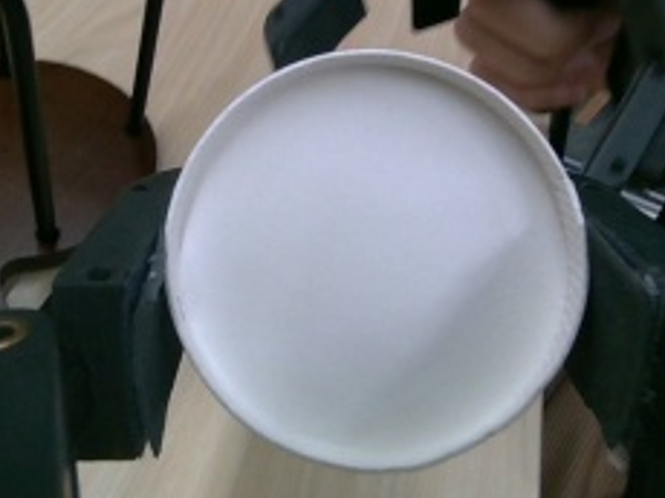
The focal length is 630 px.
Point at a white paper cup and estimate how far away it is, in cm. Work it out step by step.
Location: (374, 235)
Edges: (169, 260), (585, 260)
Apparent size = 585 - 169 = 416 px
Actual size ≈ 5.3 cm
Distance from the camera = focal length * actual size / apparent size = 630 * 5.3 / 416 = 8.0 cm
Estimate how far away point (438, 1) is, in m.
0.205
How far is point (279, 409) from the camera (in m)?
0.079
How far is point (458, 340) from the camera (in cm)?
8.0
